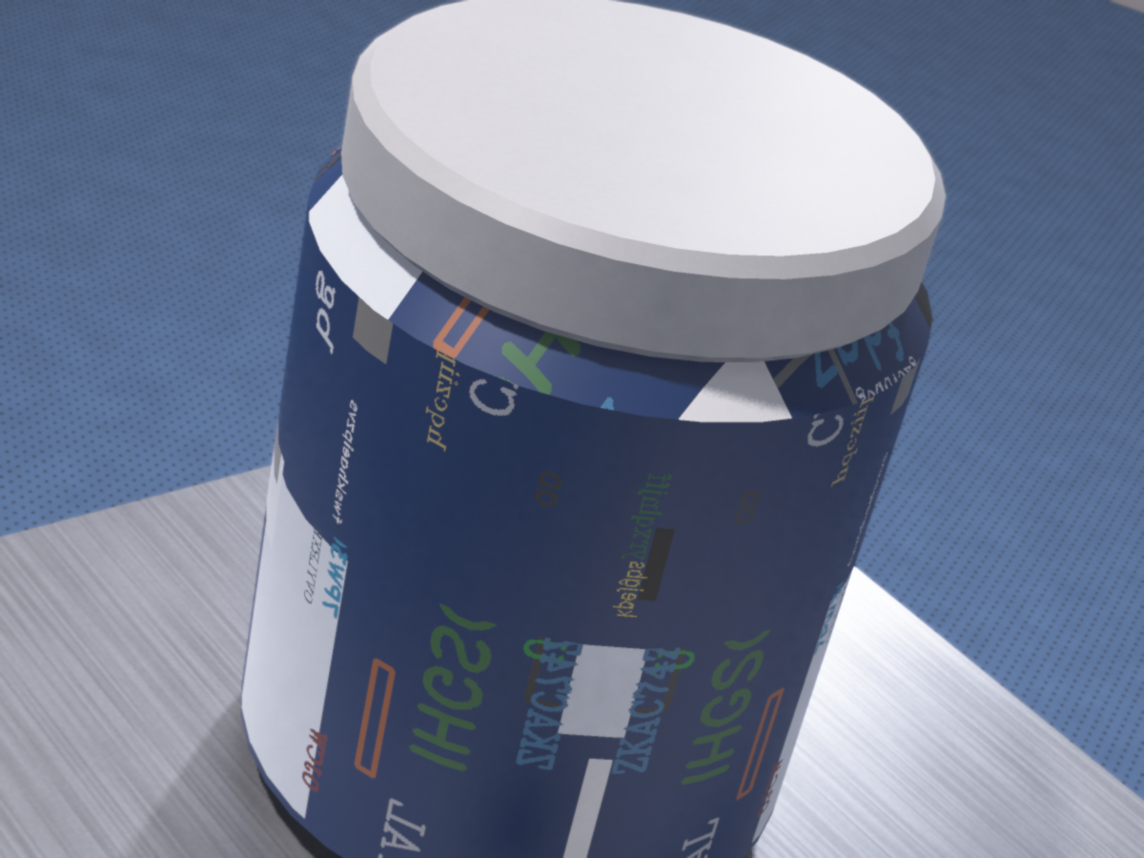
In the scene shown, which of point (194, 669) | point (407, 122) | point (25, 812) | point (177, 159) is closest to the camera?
point (407, 122)

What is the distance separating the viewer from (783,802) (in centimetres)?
33.4

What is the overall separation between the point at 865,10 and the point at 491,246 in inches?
170.72

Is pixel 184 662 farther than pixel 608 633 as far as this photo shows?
Yes

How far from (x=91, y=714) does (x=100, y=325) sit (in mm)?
2569

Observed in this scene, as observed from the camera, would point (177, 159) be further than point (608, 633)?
Yes

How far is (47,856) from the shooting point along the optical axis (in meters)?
0.294

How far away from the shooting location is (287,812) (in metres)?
0.310

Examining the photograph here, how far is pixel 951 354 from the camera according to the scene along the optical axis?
126.77 inches

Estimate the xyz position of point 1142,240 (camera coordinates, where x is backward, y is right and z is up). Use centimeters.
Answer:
(-371.8, 102.4, 33.8)

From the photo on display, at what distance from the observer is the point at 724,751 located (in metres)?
0.287

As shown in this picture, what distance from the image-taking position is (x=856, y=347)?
262mm

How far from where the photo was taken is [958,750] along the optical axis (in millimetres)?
353

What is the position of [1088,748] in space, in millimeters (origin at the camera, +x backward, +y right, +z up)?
(-2459, 613, -380)

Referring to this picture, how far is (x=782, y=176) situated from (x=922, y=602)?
2433 millimetres

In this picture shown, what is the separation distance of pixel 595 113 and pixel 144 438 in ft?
7.916

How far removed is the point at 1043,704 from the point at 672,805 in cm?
231.3

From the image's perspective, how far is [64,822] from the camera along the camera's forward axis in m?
0.300

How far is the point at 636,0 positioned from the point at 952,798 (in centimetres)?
400.3

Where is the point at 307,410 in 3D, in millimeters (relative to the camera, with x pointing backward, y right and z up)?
(-276, -35, 2)

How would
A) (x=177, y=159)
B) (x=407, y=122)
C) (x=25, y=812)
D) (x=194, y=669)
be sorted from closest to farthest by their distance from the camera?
(x=407, y=122)
(x=25, y=812)
(x=194, y=669)
(x=177, y=159)

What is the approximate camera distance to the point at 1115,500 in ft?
9.666
